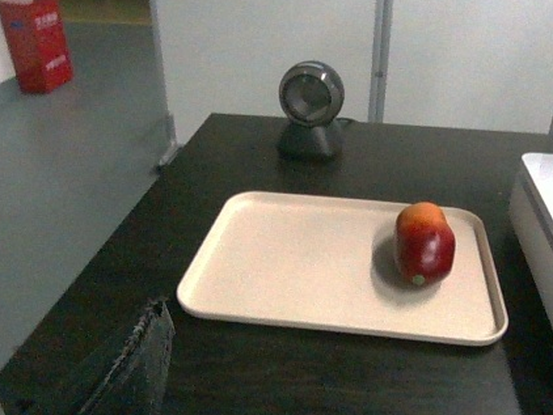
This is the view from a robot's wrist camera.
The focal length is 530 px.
Let me know the depth of the mango. Answer in centimeters.
Answer:
49.3 cm.
Is the mango leftwards compared to the claw? True or false?
Answer:
False.
